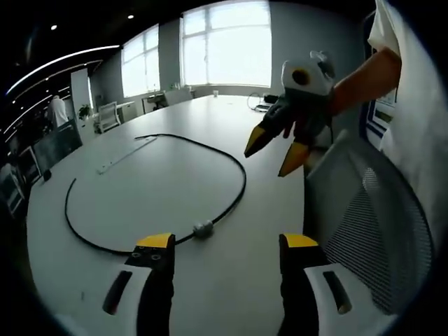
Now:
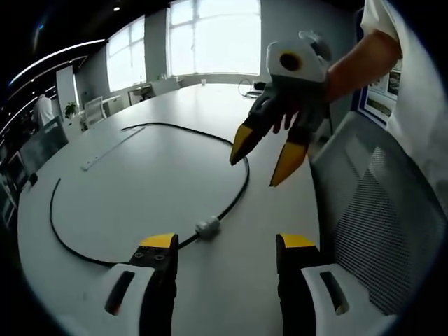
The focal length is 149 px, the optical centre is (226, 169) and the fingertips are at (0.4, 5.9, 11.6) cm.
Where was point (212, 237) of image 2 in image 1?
[206, 237]
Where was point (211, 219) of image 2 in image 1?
[206, 222]
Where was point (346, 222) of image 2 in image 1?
[331, 234]
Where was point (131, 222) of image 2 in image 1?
[139, 221]
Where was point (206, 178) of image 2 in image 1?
[209, 188]
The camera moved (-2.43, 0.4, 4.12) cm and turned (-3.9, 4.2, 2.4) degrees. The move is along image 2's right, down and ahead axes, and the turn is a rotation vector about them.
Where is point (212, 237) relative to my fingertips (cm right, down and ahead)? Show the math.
Same point in image 1: (206, 237)
Lens distortion: small
With the camera's turn undone = (206, 237) rotated by (3.9, -4.2, -2.4) degrees = (198, 227)
Parallax in x = 198 − 212 = -14 px
Pixels from centre = 198 − 226 = -28 px
Depth = (focal length × move right − pixels from centre × move ahead) / parallax = (149 × (-2.43) − (-28) × 4.12) / (-14) = (-362.07 − (-115.36)) / (-14) = -246.71 / (-14) = 17.6 cm
Right of the camera ≈ -1.8 cm
Down from the camera ≈ 8.7 cm
From the fingertips = (right, down, depth) − fingertips = (-1.8, 8.7, 17.6) − (0.4, 5.9, 11.6) = (-2.2, 2.8, 6.0) cm
Between the fingers? no
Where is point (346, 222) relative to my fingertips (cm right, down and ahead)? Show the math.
Same point in image 1: (331, 234)
Lens distortion: too large to triangulate
Depth ≈ 16.3 cm
Right of the camera ≈ 18.5 cm
Down from the camera ≈ 8.2 cm
From the fingertips = (right, down, depth) − fingertips = (18.5, 8.2, 16.3) − (0.4, 5.9, 11.6) = (18.1, 2.3, 4.7) cm
Between the fingers? no
